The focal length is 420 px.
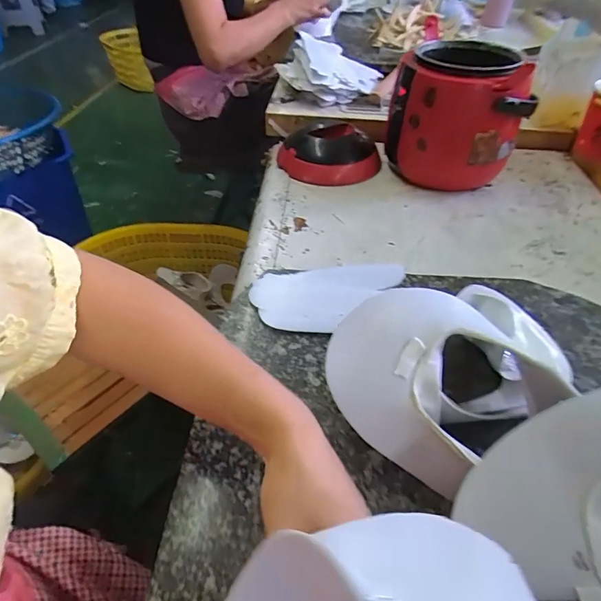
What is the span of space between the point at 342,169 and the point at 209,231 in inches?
27.78

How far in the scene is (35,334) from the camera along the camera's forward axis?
235 millimetres

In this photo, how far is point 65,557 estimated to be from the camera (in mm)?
350

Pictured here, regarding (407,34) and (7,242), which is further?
(407,34)

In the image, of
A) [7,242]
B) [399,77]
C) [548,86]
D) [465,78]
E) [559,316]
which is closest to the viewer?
[7,242]

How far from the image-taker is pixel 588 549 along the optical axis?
0.683ft

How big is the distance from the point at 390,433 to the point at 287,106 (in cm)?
65.7

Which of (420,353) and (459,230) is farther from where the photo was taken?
(459,230)

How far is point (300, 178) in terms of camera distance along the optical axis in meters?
0.64

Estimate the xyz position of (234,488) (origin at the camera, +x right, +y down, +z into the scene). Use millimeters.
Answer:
(-48, 135, 298)

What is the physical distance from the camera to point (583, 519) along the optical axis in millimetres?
207

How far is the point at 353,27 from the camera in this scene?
1.20 meters

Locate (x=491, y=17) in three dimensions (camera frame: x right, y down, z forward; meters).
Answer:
(0.558, -0.827, 1.215)

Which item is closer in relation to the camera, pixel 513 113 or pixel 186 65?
pixel 513 113

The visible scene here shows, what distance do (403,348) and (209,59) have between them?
35.80 inches

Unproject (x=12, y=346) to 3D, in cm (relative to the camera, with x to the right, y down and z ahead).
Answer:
(-15.9, 2.6, 22.9)

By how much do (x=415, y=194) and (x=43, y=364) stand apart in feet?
1.70

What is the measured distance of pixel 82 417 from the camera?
0.63 m

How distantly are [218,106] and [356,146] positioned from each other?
60.1cm

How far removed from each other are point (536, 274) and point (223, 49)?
0.80 meters

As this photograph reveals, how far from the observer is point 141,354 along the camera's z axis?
281mm

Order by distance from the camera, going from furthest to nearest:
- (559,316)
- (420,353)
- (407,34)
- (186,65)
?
1. (186,65)
2. (407,34)
3. (559,316)
4. (420,353)

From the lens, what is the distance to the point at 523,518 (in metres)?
0.22
